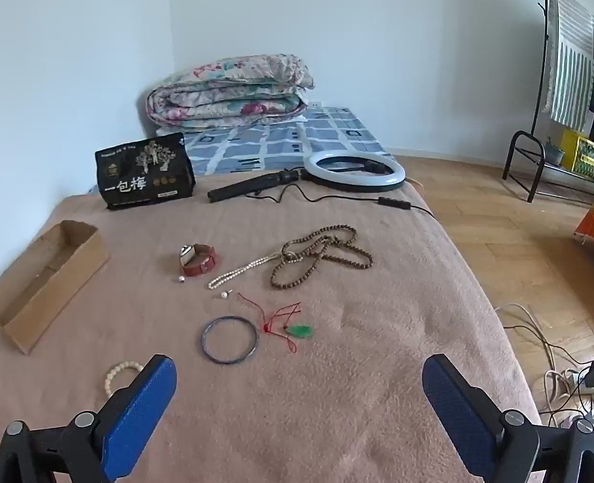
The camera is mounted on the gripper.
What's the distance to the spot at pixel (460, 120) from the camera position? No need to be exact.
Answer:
160 centimetres.
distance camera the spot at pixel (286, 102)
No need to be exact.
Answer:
117 centimetres.
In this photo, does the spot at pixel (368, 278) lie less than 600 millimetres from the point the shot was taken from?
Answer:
Yep.
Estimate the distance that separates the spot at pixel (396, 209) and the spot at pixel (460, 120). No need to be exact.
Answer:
156 centimetres.
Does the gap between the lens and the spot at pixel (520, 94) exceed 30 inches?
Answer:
Yep.
